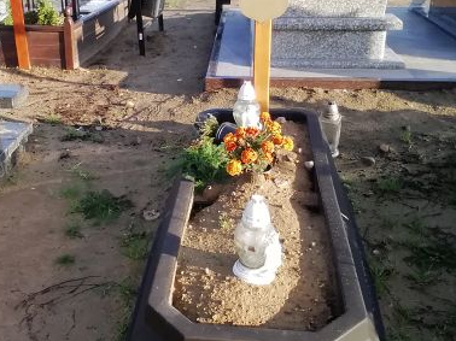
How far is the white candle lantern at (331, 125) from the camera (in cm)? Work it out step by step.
Endpoints: (332, 101), (332, 157)
Physical size: about 31.7 cm
Apparent size = 157 - 101 = 56 px
Focal length: about 620 px
Distance = focal length * physical size / apparent size = 620 * 31.7 / 56 = 351.0 cm
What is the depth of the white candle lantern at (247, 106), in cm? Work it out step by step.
Endpoints: (246, 80), (246, 127)
Physical size: about 24.9 cm
Apparent size = 127 - 80 = 47 px
Distance = focal length * physical size / apparent size = 620 * 24.9 / 47 = 328.5 cm
